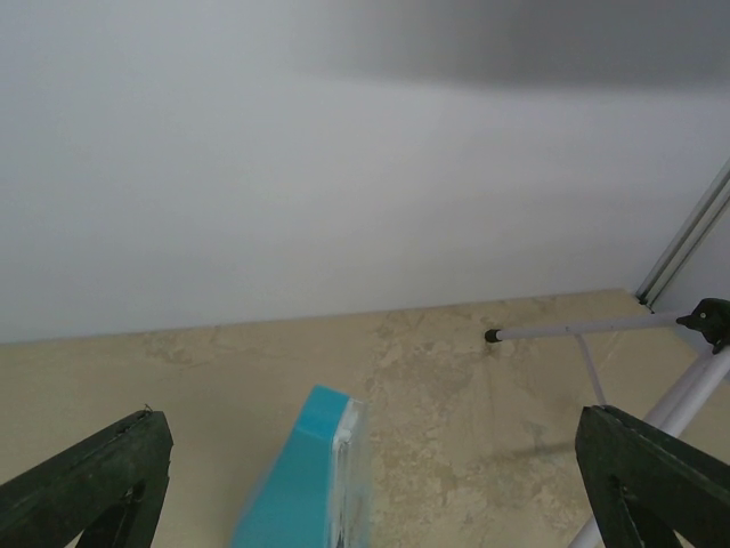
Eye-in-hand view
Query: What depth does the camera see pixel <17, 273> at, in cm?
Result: 46
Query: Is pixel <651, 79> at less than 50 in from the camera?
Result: yes
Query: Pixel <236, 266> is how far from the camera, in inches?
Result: 21
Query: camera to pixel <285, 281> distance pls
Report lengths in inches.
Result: 23
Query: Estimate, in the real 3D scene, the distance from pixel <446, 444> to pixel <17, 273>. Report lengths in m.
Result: 0.49
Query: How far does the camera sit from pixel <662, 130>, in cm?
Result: 61
